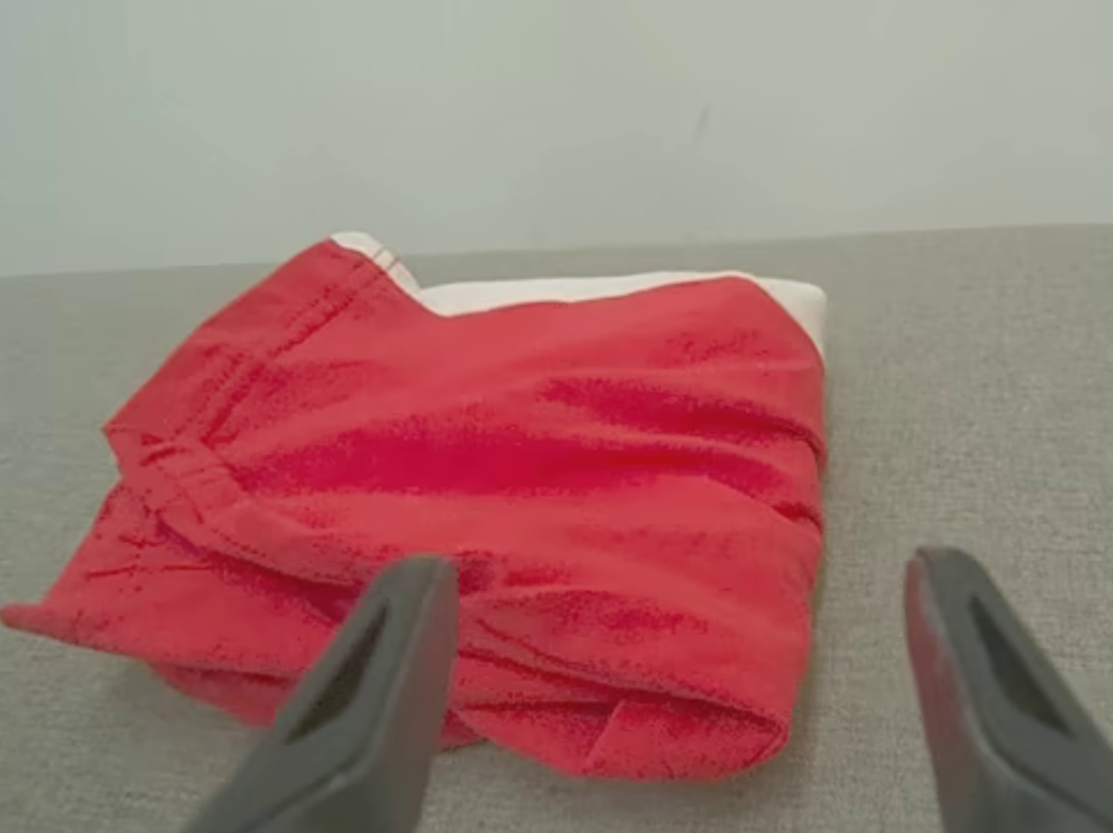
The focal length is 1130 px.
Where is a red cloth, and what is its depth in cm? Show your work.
Position in the image: (569, 441)
Edge pixels: (121, 479), (821, 541)
Size in pixels = √((821 − 121)² + (541 − 479)²) = 703 px
Physical size ≈ 14.5 cm
Depth = focal length × physical size ÷ size in pixels = 1130 × 14.5 ÷ 703 = 23.3 cm
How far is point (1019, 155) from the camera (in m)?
0.627
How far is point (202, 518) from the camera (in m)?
0.222
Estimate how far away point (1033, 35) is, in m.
0.592
